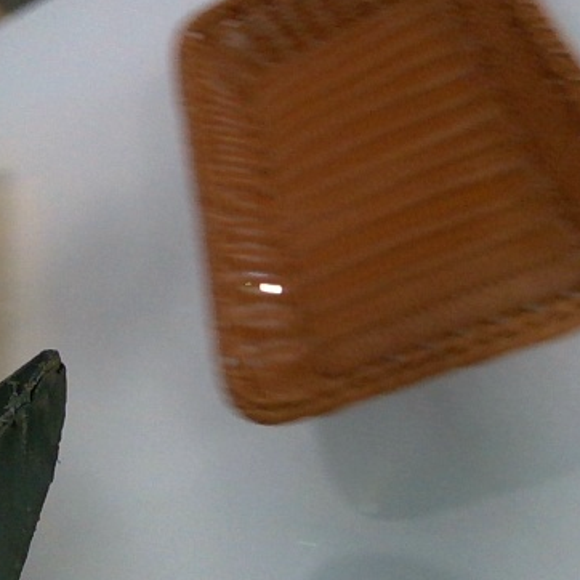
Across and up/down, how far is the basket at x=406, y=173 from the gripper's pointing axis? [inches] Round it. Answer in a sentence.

It's 3 inches to the right and 4 inches down.

